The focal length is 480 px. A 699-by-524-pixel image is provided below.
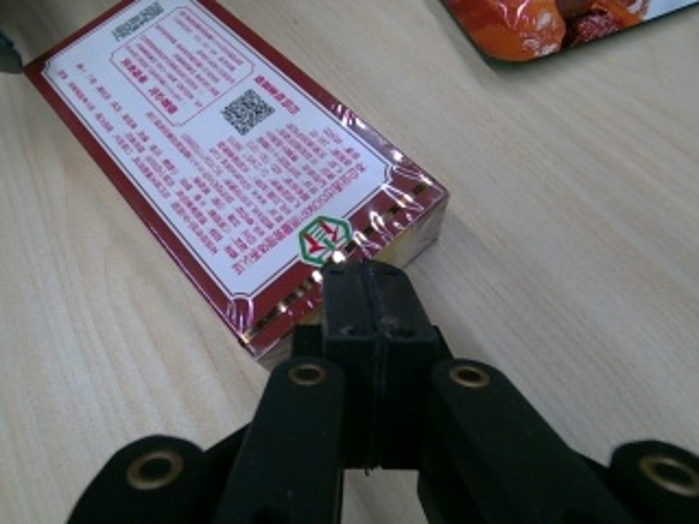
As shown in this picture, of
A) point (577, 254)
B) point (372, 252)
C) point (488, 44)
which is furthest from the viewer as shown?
point (488, 44)

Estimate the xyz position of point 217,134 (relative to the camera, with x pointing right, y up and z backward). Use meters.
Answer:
(-0.035, 0.033, -0.122)

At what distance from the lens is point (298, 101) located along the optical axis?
4.88 inches

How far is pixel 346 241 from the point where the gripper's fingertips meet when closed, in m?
0.012

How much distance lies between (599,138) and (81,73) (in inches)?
6.00

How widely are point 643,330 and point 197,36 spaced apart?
0.472 feet

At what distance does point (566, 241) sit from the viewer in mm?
131

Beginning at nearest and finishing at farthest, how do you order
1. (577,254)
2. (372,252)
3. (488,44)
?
(372,252) → (577,254) → (488,44)

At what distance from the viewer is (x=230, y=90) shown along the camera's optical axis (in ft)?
0.417

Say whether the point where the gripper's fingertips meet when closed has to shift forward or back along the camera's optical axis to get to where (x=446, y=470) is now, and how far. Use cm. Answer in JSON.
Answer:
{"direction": "back", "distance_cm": 4.6}

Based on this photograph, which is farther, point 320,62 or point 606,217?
point 320,62

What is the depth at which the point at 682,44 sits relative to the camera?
153 mm

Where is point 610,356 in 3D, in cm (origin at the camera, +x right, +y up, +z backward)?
(6.3, -2.3, -12.0)

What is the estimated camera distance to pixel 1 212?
14.6 cm

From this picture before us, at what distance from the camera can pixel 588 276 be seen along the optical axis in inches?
5.02

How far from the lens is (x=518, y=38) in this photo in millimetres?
151

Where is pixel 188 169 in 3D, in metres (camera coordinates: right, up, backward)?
(-0.041, 0.024, -0.118)

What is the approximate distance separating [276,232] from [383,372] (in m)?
0.049

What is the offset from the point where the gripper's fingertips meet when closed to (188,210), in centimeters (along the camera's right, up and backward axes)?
(-3.9, 1.9, -0.1)

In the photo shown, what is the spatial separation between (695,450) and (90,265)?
16.2 cm

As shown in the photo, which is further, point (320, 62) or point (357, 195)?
point (320, 62)

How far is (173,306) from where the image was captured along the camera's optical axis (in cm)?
13.0

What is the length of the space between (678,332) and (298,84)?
11.4 centimetres

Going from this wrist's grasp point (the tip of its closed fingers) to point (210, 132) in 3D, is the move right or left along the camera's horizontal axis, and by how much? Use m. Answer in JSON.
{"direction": "left", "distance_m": 0.036}

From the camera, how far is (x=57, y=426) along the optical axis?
11.9 centimetres

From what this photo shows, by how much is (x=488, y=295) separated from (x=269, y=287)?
0.058m
